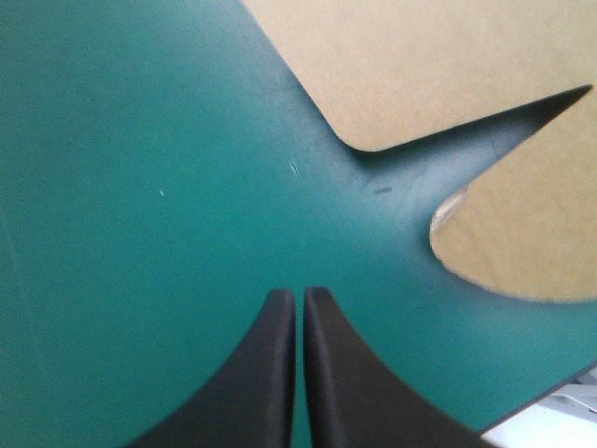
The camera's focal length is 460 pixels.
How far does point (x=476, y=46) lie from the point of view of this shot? 23.9 cm
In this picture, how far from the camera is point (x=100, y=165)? 28.4 cm
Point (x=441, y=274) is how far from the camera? 23.7 cm
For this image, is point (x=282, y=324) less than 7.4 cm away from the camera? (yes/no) No
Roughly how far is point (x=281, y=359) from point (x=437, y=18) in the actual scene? 21.9 cm
